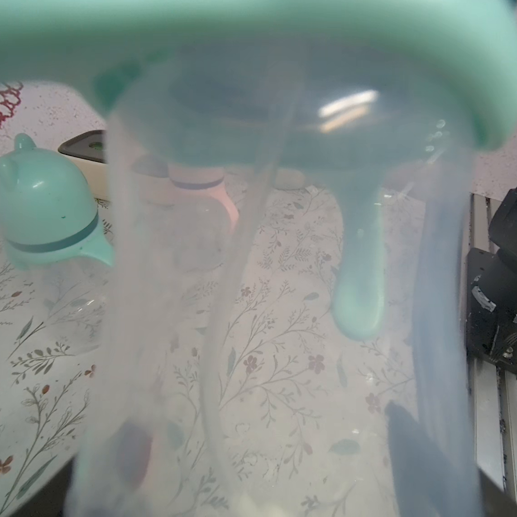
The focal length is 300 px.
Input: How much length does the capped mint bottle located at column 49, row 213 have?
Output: About 199 millimeters
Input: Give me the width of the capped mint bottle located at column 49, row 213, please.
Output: About 76 millimeters
